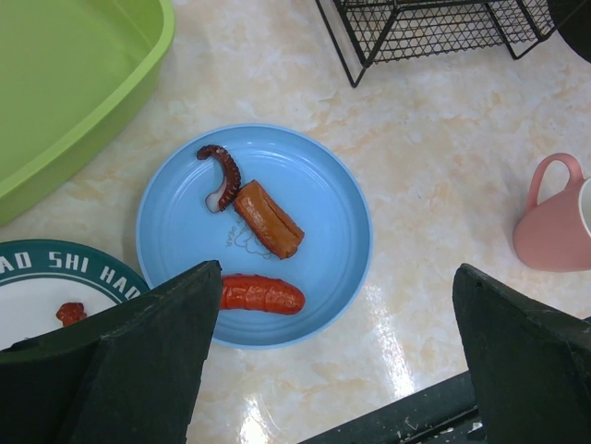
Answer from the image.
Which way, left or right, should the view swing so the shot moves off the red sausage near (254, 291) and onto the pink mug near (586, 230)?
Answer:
right
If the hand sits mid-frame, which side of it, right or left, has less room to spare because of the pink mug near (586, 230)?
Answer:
right
